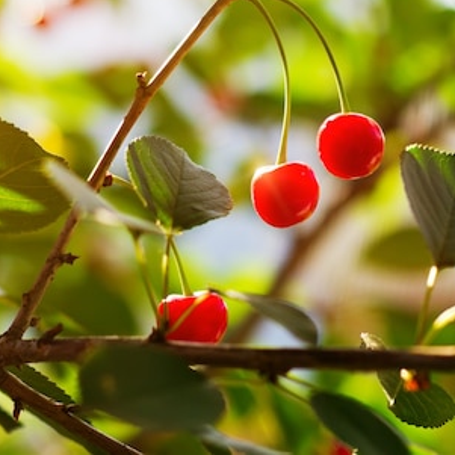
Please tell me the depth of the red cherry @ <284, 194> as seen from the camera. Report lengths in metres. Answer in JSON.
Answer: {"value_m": 0.465}
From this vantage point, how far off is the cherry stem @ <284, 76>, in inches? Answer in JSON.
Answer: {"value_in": 18.5}
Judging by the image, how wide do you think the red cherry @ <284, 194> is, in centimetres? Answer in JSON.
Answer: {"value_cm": 2.0}
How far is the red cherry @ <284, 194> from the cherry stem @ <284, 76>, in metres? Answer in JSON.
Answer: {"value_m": 0.036}
